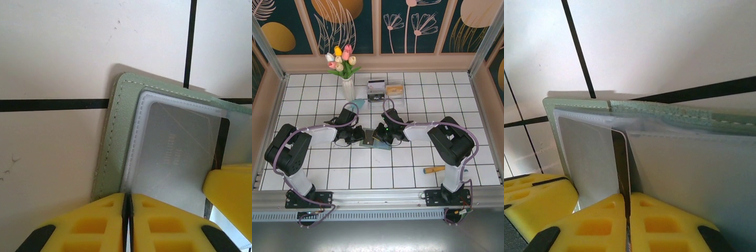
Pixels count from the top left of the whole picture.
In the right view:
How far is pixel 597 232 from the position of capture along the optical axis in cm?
7.1

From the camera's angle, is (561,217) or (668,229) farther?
(561,217)

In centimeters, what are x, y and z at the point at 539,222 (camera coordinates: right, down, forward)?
(-4.7, 5.0, 10.4)

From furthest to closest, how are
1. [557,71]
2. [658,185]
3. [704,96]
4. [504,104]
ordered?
[504,104]
[557,71]
[658,185]
[704,96]

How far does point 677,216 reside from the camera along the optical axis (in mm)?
69

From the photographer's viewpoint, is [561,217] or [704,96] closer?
[704,96]

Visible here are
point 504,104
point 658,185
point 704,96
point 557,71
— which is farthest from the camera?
point 504,104

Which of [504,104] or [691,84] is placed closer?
[691,84]

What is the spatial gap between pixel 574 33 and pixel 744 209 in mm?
95

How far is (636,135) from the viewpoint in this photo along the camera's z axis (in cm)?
8.3

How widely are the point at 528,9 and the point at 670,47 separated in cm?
8.8

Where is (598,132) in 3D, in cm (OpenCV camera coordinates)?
(-1.5, 0.3, 9.9)

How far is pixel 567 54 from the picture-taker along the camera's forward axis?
10.0 cm

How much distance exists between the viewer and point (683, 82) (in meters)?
0.067

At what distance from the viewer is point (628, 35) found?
74mm

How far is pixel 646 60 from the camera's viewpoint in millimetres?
73

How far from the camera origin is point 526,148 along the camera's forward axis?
0.606ft

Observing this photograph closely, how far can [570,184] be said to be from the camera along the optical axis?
12.8cm

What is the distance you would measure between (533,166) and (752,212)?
176 millimetres

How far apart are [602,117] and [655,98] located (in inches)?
1.11

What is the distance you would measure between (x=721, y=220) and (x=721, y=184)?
0.014m

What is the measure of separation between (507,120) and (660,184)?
17.0 cm

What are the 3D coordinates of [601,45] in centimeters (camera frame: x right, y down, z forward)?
(-1.2, -3.3, 8.4)
